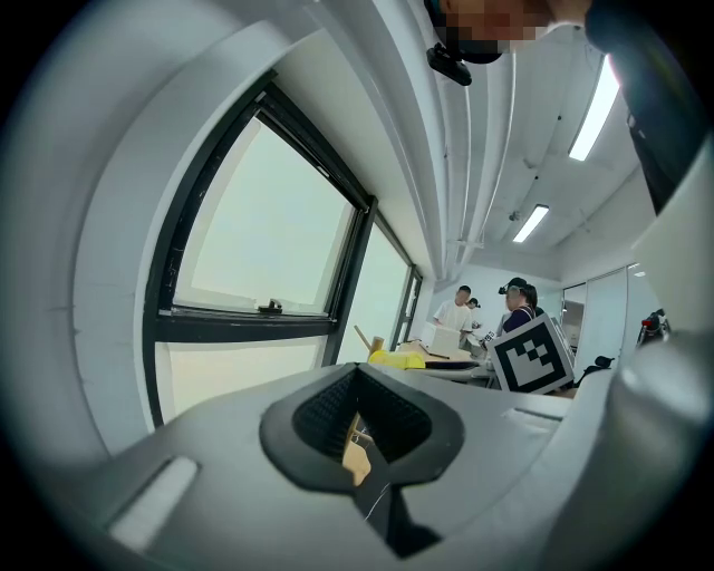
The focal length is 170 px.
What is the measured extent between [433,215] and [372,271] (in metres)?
0.837

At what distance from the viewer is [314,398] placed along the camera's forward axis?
64 millimetres

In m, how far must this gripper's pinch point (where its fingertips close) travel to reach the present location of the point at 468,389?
0.065

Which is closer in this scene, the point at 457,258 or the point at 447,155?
the point at 447,155

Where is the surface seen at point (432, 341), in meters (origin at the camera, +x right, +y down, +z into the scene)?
(0.700, 0.564, 1.422)

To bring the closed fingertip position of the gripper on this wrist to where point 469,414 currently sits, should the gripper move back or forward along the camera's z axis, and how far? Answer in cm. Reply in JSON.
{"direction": "back", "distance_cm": 6.4}

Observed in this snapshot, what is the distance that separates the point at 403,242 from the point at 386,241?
30.5cm

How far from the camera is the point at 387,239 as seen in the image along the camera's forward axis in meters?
1.647

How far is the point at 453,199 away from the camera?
113.5cm

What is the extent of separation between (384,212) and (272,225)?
92.7cm

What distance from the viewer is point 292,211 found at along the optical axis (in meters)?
0.713

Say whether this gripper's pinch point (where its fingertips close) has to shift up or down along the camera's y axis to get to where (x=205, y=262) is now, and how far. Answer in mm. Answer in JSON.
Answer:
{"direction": "up", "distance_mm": 115}

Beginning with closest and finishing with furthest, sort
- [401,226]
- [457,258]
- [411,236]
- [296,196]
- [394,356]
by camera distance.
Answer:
[394,356], [296,196], [401,226], [411,236], [457,258]

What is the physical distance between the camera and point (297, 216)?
2.428ft

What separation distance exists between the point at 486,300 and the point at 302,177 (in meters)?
4.522

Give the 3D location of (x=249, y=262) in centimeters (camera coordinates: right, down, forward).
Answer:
(-42.1, -7.2, 59.6)

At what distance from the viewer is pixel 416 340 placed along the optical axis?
6.199 feet

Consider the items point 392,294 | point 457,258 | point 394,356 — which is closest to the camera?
point 394,356

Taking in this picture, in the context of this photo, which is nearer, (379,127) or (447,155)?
(379,127)

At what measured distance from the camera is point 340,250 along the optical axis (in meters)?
1.050

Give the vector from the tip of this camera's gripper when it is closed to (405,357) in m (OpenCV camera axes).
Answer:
(0.067, 0.064, 0.128)

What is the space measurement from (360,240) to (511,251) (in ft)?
15.200

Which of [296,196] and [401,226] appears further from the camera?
[401,226]

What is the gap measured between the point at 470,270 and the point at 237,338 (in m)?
4.626

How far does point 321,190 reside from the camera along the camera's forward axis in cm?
82.3

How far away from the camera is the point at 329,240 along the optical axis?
966 millimetres

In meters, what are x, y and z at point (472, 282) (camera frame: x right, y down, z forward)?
(2.874, 0.048, 3.677)
